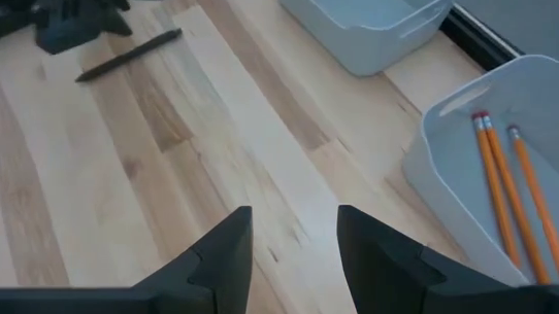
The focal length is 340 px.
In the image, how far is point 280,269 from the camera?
304mm

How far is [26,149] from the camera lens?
0.367 meters

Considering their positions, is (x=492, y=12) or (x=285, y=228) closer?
(x=285, y=228)

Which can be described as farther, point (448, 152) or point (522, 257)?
point (448, 152)

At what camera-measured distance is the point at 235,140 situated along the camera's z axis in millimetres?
360

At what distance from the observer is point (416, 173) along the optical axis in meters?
0.309

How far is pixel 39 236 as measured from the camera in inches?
12.78

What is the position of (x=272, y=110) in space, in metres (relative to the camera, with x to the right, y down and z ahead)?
(-0.008, -0.052, 0.375)

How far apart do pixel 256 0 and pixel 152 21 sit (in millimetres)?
143

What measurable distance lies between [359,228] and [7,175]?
0.420 metres

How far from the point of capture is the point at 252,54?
0.409m

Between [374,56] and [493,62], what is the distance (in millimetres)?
135

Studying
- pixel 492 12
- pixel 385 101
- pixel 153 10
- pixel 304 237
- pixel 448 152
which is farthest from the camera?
pixel 492 12

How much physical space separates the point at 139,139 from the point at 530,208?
0.397m

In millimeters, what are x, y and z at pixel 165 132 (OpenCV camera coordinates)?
(-128, -28, 368)

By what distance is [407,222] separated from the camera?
31.7 cm

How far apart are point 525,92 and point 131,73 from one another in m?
0.422

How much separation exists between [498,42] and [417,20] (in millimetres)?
114

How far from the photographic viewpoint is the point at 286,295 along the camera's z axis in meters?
0.294

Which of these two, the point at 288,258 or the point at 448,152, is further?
the point at 448,152

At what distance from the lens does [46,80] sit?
1.335 feet

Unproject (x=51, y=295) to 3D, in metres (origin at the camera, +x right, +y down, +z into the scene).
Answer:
(-0.024, 0.015, 0.034)

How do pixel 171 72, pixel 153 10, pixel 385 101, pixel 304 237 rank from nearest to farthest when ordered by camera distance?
pixel 304 237 → pixel 385 101 → pixel 171 72 → pixel 153 10
